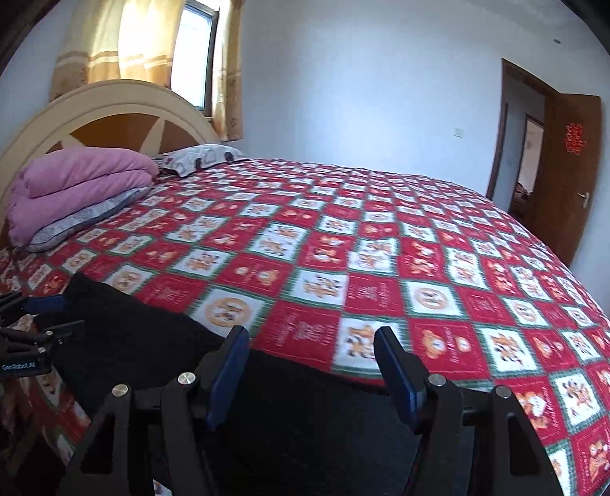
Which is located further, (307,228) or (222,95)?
(222,95)

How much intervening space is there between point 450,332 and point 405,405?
0.23 m

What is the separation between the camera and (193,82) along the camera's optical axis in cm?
129.9

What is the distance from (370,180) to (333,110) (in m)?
1.26

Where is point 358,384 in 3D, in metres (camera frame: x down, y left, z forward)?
(0.117, -0.046, 0.184)

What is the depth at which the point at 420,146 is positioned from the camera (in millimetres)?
1896

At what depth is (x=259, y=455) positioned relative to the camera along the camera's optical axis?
12.1 cm

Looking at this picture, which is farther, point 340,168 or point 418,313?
point 340,168

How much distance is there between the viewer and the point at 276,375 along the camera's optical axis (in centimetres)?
18.6

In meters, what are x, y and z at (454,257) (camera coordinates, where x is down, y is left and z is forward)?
(0.015, -0.295, 0.420)

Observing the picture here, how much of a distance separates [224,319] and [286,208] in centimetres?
38.3

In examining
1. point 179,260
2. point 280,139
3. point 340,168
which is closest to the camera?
point 179,260

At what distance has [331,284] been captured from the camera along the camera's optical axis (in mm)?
343

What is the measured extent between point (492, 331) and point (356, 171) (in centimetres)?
111.6

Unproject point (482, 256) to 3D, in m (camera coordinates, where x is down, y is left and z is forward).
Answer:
(0.011, -0.392, 0.438)

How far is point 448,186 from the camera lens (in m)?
1.17

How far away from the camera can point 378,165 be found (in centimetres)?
206.1

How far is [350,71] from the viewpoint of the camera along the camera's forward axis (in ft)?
5.62

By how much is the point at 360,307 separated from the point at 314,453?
0.20m

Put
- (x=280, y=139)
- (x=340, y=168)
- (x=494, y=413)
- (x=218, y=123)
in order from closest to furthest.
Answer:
(x=494, y=413), (x=340, y=168), (x=218, y=123), (x=280, y=139)

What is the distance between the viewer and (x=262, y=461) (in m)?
0.12

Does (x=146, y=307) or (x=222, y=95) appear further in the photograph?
(x=222, y=95)

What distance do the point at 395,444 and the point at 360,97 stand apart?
89.41 inches
